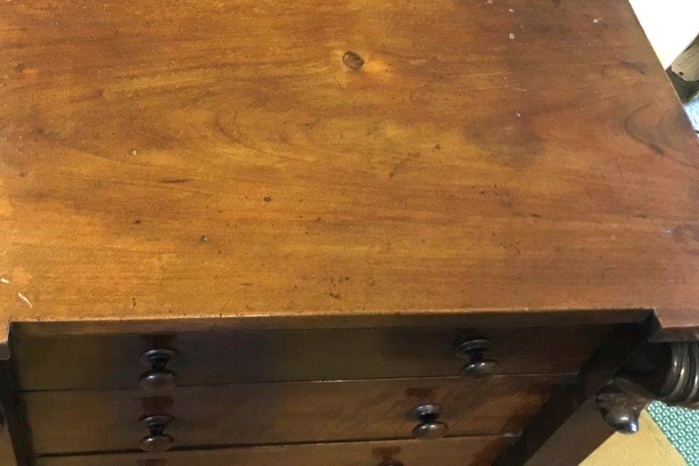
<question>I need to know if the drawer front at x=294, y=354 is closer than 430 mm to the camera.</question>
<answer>no</answer>
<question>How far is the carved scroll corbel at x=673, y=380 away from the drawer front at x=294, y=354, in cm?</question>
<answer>24.6 cm</answer>
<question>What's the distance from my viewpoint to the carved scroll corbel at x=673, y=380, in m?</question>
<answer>0.750 m</answer>
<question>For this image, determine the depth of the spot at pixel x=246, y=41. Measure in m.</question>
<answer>0.823 m</answer>
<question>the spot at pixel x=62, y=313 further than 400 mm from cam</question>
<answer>yes</answer>
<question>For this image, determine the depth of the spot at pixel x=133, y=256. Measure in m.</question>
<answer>0.699 m</answer>
